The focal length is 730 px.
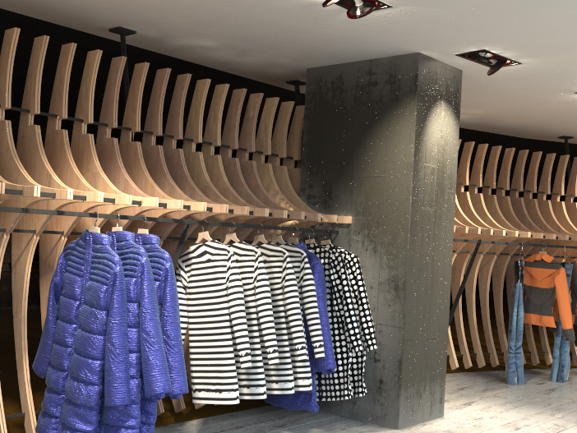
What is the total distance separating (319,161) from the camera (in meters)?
5.95

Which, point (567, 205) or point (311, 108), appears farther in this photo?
point (567, 205)

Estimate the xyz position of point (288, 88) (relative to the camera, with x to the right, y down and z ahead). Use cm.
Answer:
(1, -121, 696)

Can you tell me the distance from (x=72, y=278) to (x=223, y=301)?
0.91 metres

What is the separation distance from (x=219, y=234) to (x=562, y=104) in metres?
3.60

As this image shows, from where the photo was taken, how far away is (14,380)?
21.2 feet

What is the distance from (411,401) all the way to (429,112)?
2176 mm

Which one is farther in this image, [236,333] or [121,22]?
[121,22]

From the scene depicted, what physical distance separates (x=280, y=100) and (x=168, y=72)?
3.15 meters

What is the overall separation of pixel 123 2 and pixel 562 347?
18.1 feet

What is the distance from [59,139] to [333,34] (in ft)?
6.37

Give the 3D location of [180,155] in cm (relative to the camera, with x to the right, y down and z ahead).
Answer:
(-78, -44, 536)

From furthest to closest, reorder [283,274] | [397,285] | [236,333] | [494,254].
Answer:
[494,254], [397,285], [283,274], [236,333]

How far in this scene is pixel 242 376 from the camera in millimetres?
4741

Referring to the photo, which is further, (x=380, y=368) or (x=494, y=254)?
(x=494, y=254)

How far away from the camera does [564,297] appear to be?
7.22 meters

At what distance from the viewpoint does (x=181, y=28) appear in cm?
518

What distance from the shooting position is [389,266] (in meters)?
5.40

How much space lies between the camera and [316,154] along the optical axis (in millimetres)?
5978

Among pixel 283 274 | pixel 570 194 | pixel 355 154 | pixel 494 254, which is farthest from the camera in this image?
pixel 570 194

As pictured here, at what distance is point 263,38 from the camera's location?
527cm

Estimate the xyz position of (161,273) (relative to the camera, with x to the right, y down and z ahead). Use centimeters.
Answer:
(-72, 32, 420)

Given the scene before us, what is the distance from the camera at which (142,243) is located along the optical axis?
4352 mm
